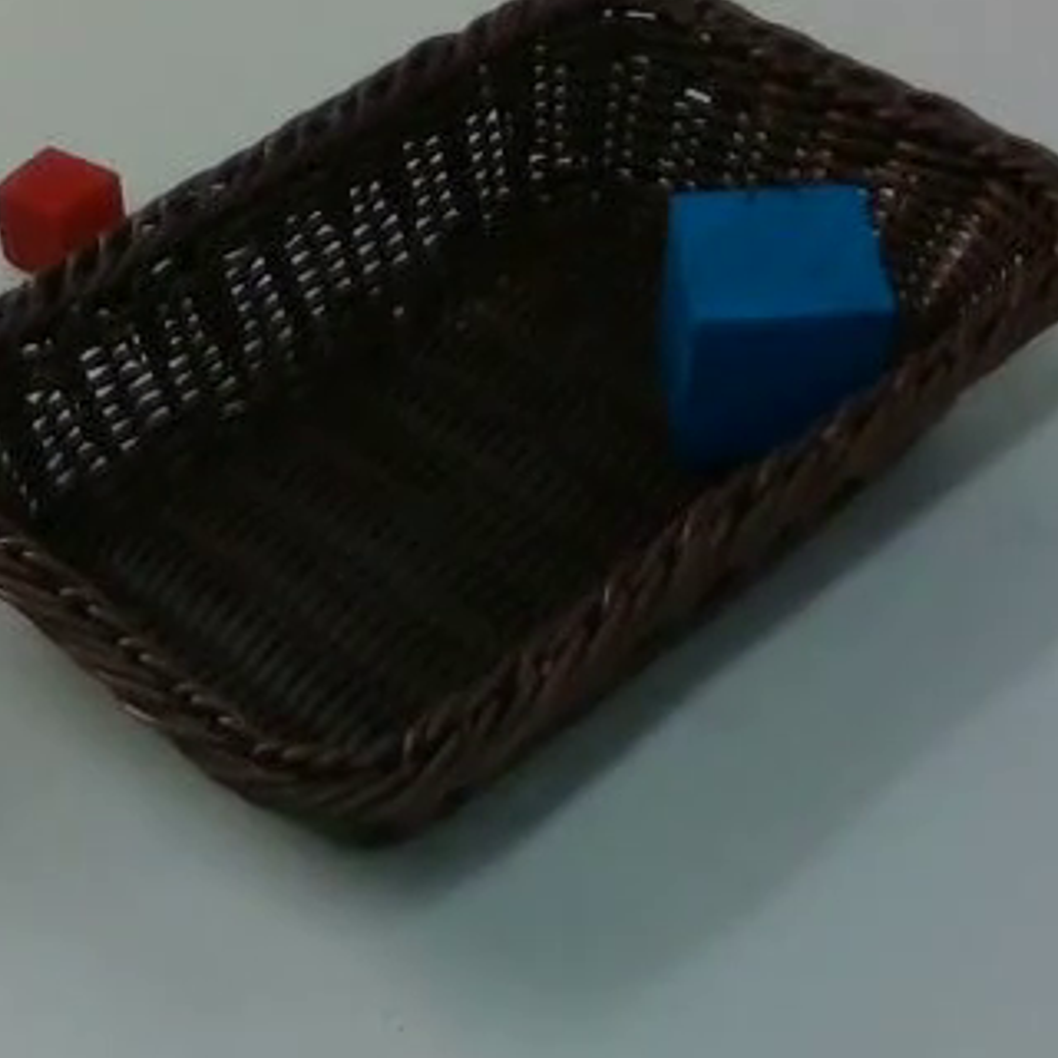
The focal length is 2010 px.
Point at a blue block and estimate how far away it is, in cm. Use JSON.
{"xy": [778, 289], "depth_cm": 51.0}
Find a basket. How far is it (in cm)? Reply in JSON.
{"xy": [315, 461], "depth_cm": 56.3}
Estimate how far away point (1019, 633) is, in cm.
51.7
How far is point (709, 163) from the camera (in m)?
0.60
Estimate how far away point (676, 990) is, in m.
0.45
